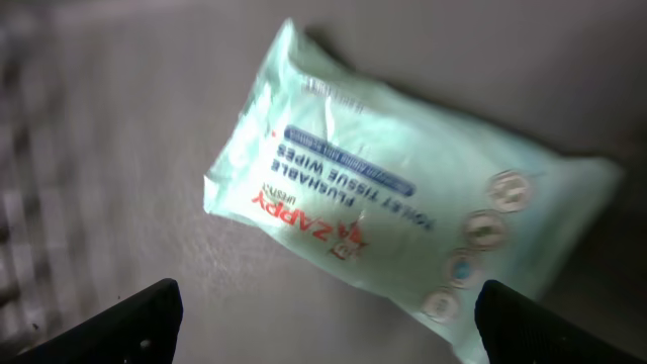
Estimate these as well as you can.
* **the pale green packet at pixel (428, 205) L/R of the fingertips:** right
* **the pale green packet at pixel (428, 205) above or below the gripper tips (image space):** above
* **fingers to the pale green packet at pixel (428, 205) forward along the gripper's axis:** 22mm
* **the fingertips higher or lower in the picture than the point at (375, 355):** higher
